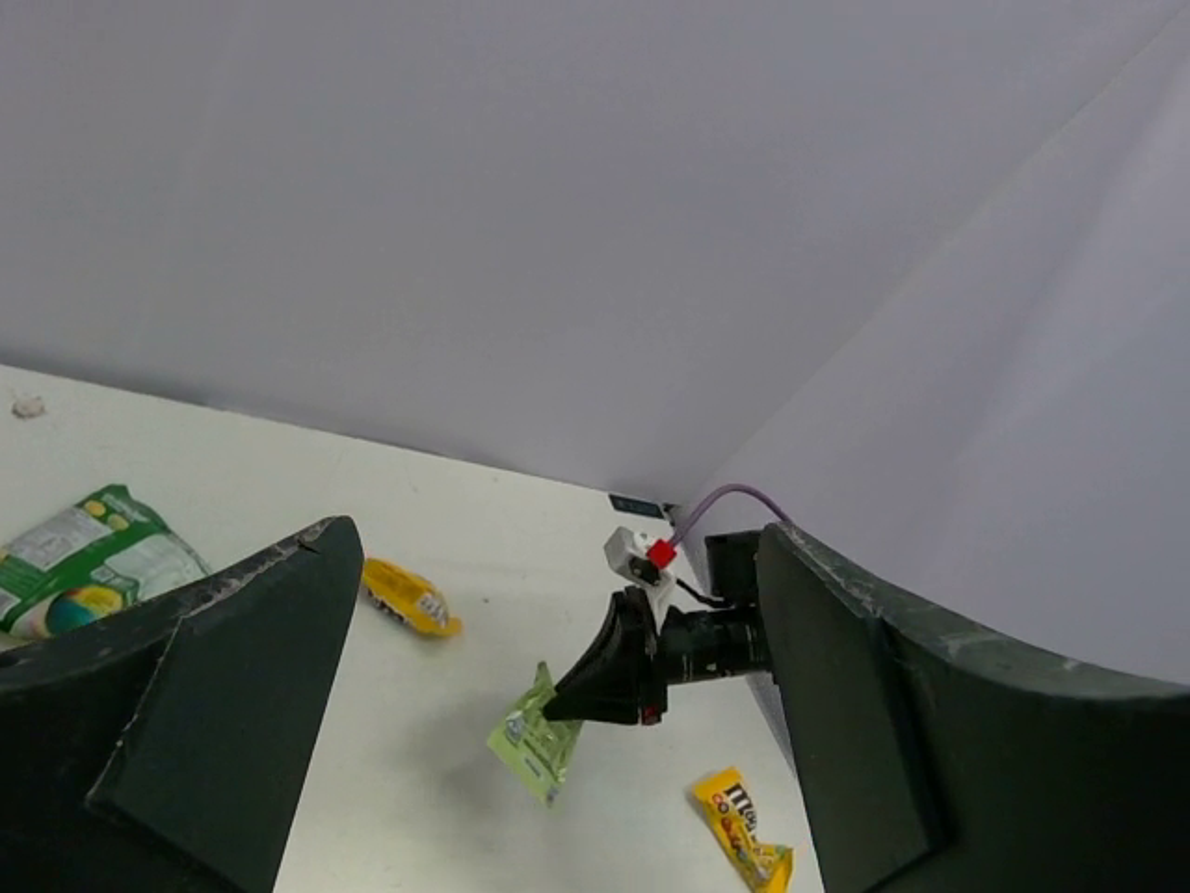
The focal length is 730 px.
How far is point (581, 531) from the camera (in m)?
1.001
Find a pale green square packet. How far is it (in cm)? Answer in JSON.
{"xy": [530, 735], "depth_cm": 61.1}
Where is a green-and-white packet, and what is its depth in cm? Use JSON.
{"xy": [79, 557], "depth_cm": 54.8}
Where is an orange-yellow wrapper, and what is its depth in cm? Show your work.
Location: (409, 596)
Edges: (396, 618), (424, 578)
Size in the image = √((424 - 396)² + (618 - 578)²) = 49 px
True size ≈ 4.6 cm
Depth = focal length · true size / size in the image = 730 · 4.6 / 49 = 68.5 cm
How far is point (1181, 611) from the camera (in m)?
0.686
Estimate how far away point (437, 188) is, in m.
0.679
